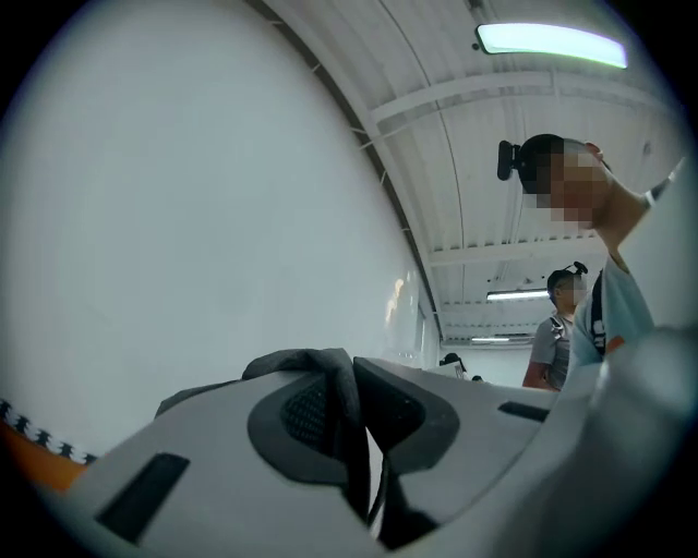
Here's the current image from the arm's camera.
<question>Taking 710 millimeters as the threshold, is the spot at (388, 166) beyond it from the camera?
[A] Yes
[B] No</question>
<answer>[A] Yes</answer>
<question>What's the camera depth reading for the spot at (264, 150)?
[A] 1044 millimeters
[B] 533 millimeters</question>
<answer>[B] 533 millimeters</answer>
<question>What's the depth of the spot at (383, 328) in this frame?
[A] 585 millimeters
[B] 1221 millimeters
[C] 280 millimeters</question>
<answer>[B] 1221 millimeters</answer>
